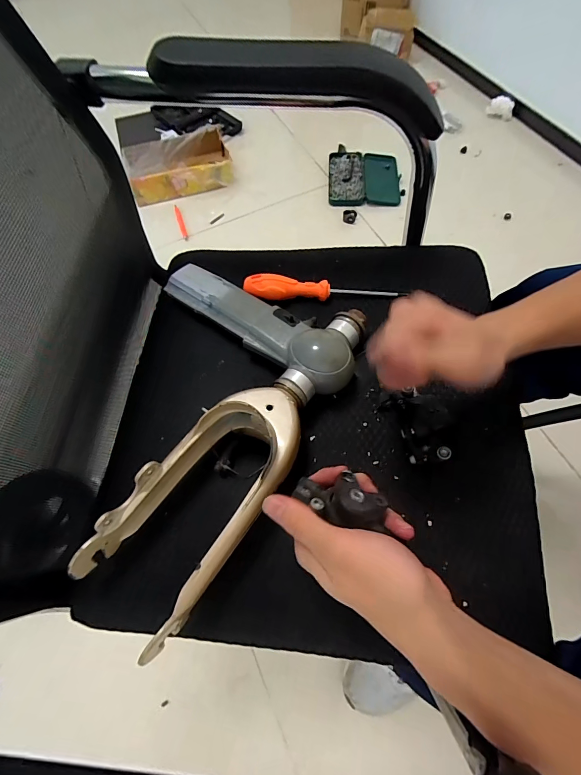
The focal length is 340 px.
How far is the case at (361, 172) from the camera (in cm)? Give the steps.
Endpoints: (328, 176), (400, 176)
Real size: about 25.5 cm
Apparent size = 400 - 328 = 72 px
Depth = focal length * real size / apparent size = 340 * 25.5 / 72 = 120.4 cm
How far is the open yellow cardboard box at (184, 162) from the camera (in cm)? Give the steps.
Endpoints: (128, 179), (229, 152)
Real size: about 36.4 cm
Apparent size = sqrt((229 - 128)^2 + (179 - 152)^2) = 105 px
Depth = focal length * real size / apparent size = 340 * 36.4 / 105 = 117.9 cm
